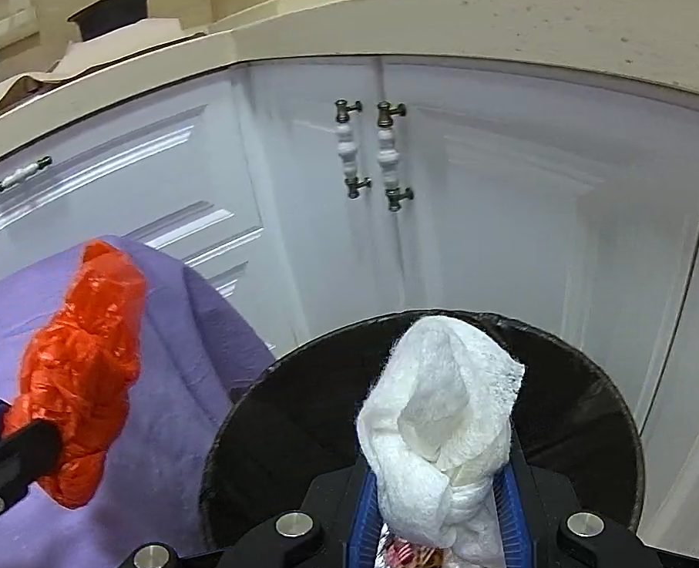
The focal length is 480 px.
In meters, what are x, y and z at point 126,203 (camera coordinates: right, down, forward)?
(-0.388, -0.141, 0.750)

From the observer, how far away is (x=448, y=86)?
1.265 ft

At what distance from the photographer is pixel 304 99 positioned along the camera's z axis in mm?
626

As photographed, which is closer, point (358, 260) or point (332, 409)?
point (332, 409)

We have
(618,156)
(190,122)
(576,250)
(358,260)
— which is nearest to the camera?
(618,156)

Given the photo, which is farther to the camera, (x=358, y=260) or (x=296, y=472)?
(x=358, y=260)

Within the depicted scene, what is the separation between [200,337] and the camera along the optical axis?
557mm

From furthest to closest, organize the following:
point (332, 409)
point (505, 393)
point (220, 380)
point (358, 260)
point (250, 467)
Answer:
point (358, 260)
point (220, 380)
point (332, 409)
point (250, 467)
point (505, 393)

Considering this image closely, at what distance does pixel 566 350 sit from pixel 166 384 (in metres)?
0.310

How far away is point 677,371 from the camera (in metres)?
0.289

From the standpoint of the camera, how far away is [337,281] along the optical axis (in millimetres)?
795

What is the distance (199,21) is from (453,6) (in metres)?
1.133

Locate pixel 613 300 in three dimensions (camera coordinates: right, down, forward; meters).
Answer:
(0.200, 0.011, 0.323)

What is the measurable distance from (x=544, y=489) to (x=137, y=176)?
80.9 centimetres

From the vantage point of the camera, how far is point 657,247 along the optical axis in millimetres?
272

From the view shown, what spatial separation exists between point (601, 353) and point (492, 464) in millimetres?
323

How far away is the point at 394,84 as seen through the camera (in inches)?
17.65

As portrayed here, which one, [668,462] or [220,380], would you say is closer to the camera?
[668,462]

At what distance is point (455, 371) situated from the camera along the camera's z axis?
9.1 centimetres

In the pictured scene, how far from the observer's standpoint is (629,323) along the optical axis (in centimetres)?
31.7

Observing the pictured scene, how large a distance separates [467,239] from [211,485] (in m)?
0.322

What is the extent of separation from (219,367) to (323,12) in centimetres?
43.7

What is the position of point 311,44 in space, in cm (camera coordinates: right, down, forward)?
(-5.5, -28.0, 50.9)
